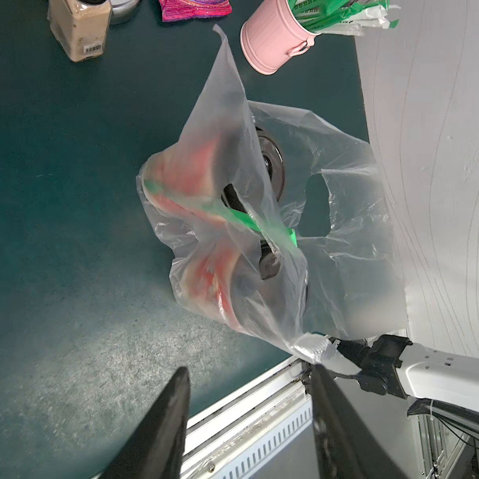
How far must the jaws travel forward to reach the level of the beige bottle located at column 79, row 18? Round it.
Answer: around 26 centimetres
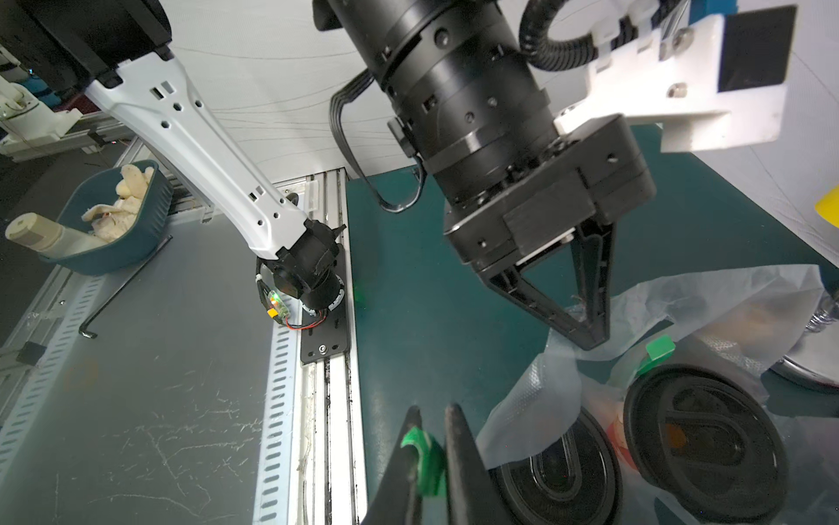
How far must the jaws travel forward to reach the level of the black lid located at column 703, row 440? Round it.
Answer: around 6 centimetres
